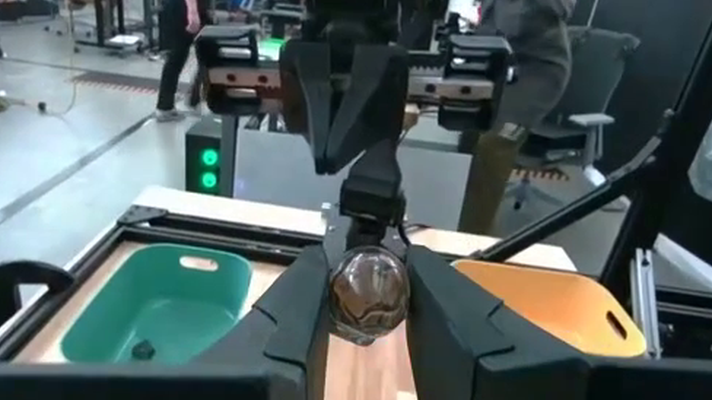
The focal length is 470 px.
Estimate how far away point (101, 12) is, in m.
5.646
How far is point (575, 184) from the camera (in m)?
3.205
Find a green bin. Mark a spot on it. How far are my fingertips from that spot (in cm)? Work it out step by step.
Where the fingertips would meet: at (364, 273), depth ~ 11.0 cm
Green bin: at (164, 310), depth ~ 58.4 cm
Forward = object depth - fingertip depth = 58.4 - 11.0 = 47.4 cm
Right of the fingertips ~ -20.4 cm
Down from the fingertips ~ 12.9 cm
Straight-line distance = sqrt(forward**2 + right**2 + down**2) = sqrt(47.4**2 + (-20.4)**2 + 12.9**2) = 53.2 cm
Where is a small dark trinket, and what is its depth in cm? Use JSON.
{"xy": [145, 352], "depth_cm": 51.3}
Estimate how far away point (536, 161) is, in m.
2.701
